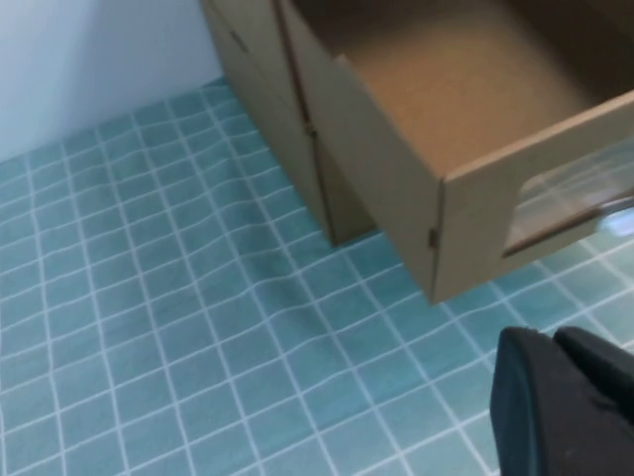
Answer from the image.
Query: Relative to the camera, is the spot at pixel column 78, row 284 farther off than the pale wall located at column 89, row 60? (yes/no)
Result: no
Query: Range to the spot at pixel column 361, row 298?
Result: The camera is 51.9 cm from the spot at pixel column 361, row 298.
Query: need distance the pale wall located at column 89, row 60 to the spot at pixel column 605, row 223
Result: Somewhere around 56.0 cm.
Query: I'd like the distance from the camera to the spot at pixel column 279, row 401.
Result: About 46.7 cm.
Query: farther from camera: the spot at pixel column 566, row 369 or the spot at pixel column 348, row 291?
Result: The spot at pixel column 348, row 291 is the more distant one.
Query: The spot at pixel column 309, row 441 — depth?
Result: It's about 44.2 cm away.
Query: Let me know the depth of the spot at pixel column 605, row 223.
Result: Depth: 38.6 cm.
